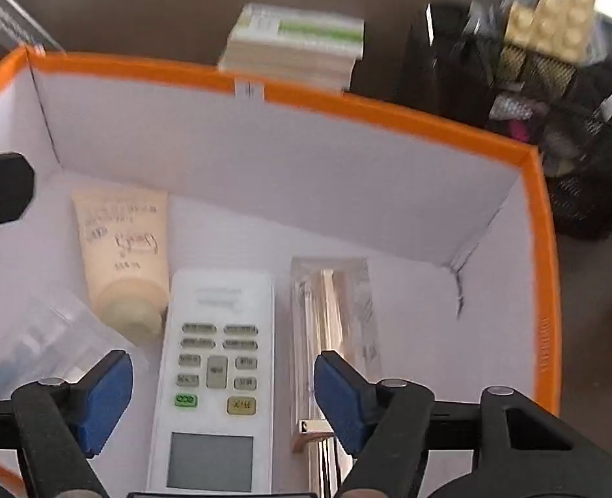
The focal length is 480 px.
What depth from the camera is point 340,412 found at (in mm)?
103

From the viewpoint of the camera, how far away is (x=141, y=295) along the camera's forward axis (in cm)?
22.5

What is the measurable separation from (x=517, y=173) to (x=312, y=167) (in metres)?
0.109

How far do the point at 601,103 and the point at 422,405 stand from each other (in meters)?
0.327

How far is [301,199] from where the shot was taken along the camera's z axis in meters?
0.280

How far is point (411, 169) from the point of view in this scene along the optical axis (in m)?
0.243

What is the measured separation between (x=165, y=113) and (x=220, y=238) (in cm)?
8.3

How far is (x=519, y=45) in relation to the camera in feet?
0.981

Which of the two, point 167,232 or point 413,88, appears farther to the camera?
point 413,88

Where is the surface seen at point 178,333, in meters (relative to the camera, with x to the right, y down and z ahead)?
(-0.061, 0.041, 0.228)

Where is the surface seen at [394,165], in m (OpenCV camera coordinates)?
(0.046, -0.042, 0.244)

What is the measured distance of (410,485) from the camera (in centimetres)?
6.4

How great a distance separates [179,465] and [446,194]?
18.6 cm

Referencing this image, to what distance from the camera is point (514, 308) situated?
201mm

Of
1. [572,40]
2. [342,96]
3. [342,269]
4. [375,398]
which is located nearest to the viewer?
[375,398]

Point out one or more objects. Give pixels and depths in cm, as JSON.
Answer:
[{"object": "orange-rimmed box", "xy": [542, 268], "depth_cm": 18.3}, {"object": "remote", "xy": [215, 373], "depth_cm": 21.8}]

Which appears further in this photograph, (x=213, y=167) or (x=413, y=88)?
(x=413, y=88)

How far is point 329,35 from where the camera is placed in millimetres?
330
